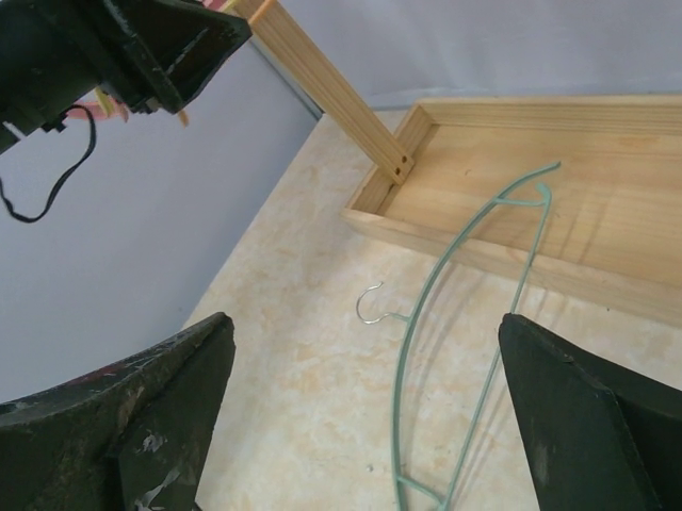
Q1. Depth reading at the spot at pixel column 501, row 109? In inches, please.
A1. roughly 24.6 inches

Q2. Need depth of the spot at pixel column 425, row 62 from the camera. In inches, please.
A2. roughly 30.1 inches

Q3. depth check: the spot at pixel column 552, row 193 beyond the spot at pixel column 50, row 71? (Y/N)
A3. Y

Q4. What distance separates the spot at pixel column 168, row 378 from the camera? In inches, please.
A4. roughly 4.1 inches

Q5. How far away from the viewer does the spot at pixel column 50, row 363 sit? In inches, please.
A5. roughly 31.7 inches

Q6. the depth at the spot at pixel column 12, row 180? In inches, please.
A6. roughly 28.7 inches

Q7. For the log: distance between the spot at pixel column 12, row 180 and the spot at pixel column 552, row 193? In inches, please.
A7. roughly 30.4 inches

